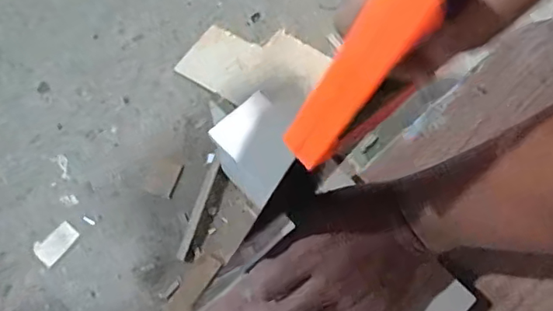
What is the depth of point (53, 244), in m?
1.165
